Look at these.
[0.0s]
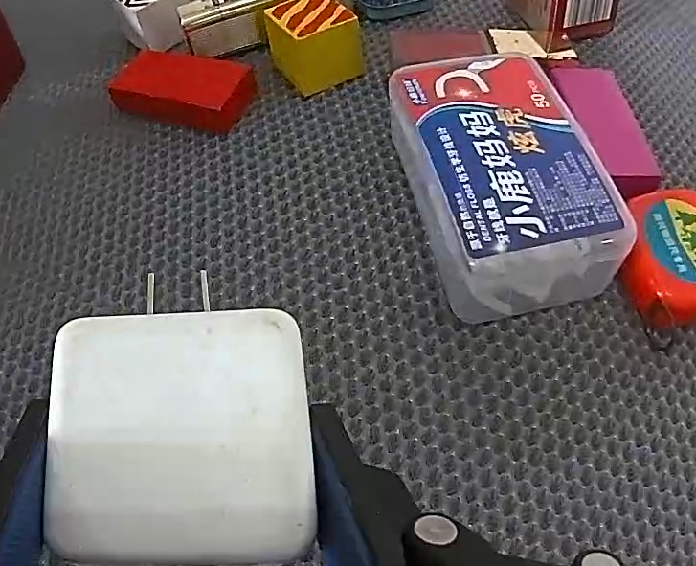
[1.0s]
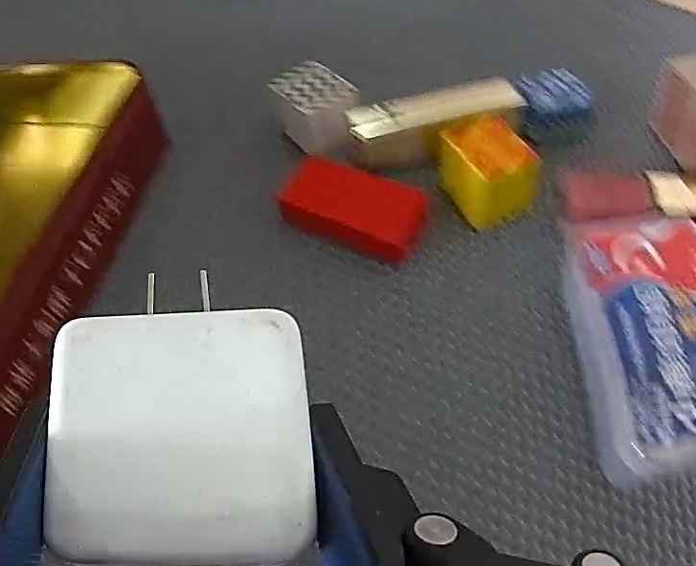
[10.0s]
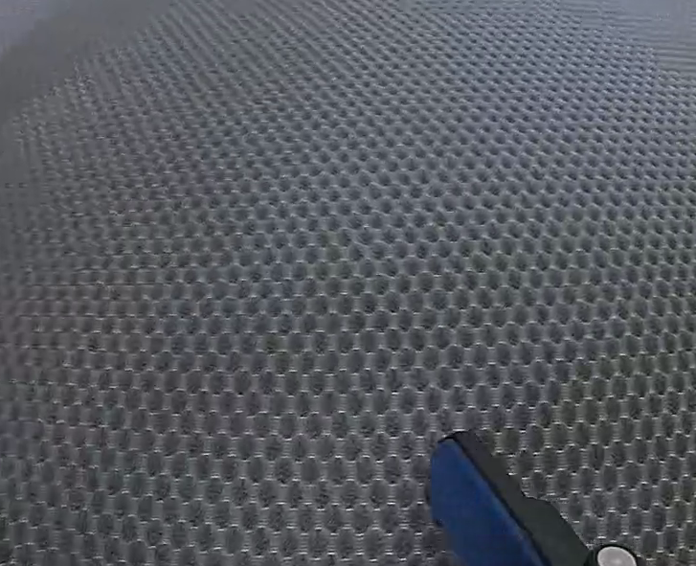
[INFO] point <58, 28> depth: 8.9 inches
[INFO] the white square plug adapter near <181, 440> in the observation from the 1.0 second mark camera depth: 3.6 inches
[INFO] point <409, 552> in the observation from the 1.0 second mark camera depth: 3.0 inches
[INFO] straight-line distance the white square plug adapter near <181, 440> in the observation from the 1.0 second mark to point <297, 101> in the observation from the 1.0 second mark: 8.2 inches
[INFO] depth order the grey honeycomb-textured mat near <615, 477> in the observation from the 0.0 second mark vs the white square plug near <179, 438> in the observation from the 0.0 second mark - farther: The grey honeycomb-textured mat
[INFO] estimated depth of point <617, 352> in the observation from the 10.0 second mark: 4.6 inches
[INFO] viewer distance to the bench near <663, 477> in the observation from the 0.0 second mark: 6.0 inches
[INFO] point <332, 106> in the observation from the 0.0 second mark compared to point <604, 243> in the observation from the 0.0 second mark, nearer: Point <604, 243> in the observation from the 0.0 second mark
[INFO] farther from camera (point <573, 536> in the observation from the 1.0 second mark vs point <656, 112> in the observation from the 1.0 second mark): Point <656, 112> in the observation from the 1.0 second mark
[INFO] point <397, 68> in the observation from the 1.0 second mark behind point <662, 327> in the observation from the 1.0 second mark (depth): 5.4 inches
